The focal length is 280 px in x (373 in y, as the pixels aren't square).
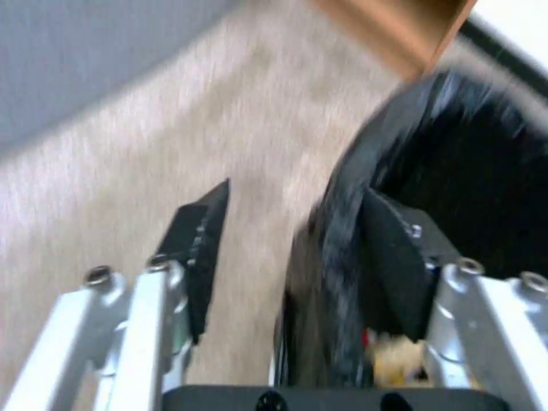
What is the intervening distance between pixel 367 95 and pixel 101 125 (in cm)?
51.9

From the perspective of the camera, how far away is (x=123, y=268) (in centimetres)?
35.5

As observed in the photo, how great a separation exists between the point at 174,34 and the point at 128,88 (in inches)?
4.13

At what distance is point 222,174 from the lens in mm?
447

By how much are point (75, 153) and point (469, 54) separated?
96.4 cm

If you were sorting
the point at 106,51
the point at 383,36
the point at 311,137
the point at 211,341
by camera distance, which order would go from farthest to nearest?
the point at 383,36 → the point at 311,137 → the point at 106,51 → the point at 211,341

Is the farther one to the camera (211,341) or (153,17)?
(153,17)

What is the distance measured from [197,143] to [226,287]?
0.624 ft

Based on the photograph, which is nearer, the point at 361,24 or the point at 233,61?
the point at 233,61

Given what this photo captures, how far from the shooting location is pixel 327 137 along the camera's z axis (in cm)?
53.8

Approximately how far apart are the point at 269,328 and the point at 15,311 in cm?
29.3

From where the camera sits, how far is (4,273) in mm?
321

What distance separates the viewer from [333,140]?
21.24 inches

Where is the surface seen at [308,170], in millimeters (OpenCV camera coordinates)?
(60, -46, 494)

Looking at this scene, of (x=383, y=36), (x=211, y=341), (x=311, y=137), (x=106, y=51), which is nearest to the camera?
(x=211, y=341)

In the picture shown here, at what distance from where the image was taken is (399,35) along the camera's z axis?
2.051 ft

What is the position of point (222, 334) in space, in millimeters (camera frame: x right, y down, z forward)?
(-67, 123, 353)

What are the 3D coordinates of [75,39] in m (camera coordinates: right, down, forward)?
(-0.254, -0.158, 0.351)

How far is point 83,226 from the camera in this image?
1.192 feet

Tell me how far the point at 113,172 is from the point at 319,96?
397 mm

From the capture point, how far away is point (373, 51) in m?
0.655

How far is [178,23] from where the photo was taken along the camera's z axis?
0.477 meters

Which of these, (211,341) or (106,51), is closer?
(211,341)
